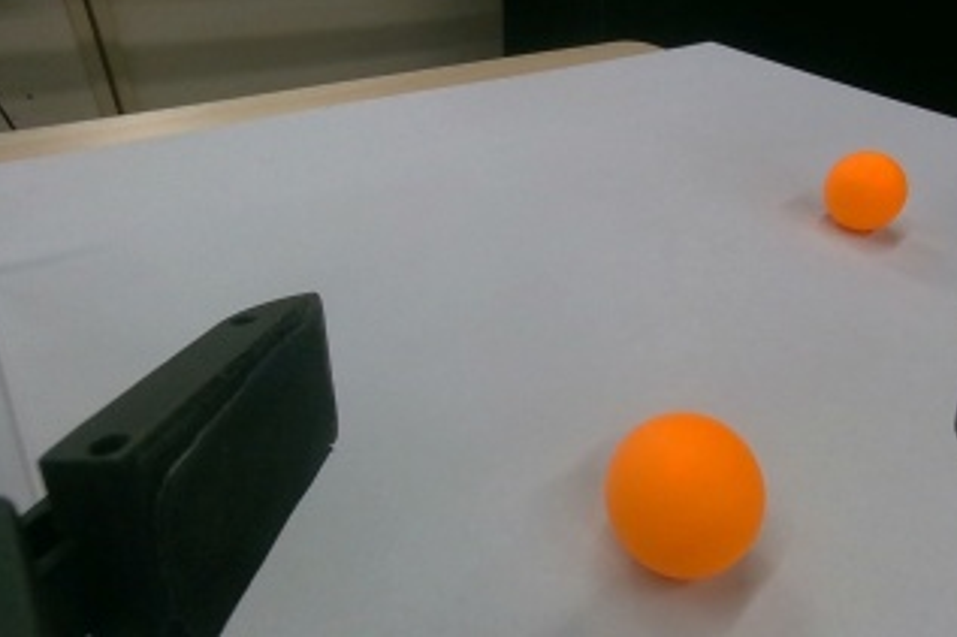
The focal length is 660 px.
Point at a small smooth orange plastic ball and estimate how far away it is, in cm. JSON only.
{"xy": [683, 475], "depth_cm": 15.3}
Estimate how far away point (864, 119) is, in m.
0.496
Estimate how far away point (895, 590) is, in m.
0.171
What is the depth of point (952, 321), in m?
0.279
